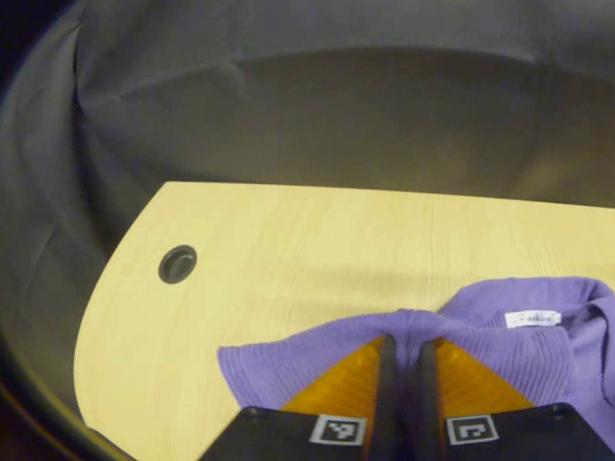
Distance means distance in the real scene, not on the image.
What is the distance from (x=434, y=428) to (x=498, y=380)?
38mm

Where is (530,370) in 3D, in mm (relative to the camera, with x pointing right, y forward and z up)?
(95, 89, -78)

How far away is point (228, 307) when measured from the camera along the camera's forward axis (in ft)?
0.96

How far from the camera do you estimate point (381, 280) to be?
0.27m

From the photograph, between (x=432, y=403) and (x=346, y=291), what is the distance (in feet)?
0.67

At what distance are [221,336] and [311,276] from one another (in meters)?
0.12

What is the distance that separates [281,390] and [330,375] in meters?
0.04

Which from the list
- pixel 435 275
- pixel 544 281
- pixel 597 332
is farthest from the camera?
pixel 435 275

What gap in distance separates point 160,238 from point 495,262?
1.434 feet

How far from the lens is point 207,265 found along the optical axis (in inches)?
13.24

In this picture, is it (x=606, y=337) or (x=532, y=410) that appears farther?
(x=606, y=337)

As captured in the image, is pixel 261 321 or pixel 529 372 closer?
pixel 529 372

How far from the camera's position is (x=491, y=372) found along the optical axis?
0.08 metres

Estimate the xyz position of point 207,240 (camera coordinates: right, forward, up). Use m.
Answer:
(-0.133, 0.363, -0.015)

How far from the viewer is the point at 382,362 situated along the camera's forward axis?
0.349 ft

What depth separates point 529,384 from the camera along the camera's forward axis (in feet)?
0.27

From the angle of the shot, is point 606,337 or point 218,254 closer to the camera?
point 606,337

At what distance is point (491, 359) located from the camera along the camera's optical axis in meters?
0.10

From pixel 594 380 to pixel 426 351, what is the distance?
15.5cm

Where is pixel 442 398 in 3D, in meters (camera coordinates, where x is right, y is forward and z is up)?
(0.038, 0.073, -0.064)

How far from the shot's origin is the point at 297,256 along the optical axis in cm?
31.6

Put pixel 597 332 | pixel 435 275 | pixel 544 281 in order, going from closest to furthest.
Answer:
pixel 597 332, pixel 544 281, pixel 435 275

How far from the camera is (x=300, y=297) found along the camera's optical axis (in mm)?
282
